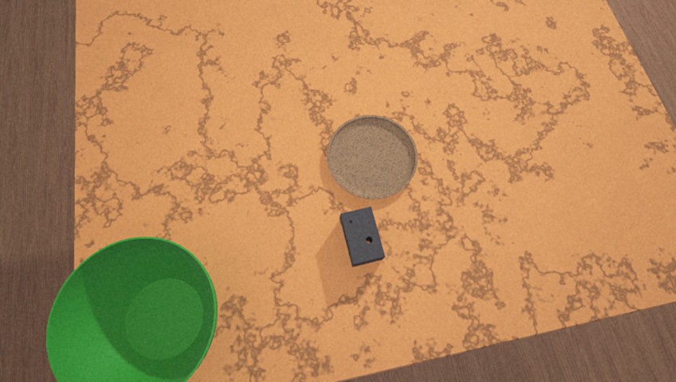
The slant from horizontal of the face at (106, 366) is 60°.
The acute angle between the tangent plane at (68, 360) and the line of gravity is 18°.
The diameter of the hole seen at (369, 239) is 0.9 cm.
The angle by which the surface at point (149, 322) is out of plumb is 90°.
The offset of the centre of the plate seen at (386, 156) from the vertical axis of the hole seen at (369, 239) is 12.8 cm.
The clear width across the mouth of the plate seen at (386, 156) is 12.5 cm.
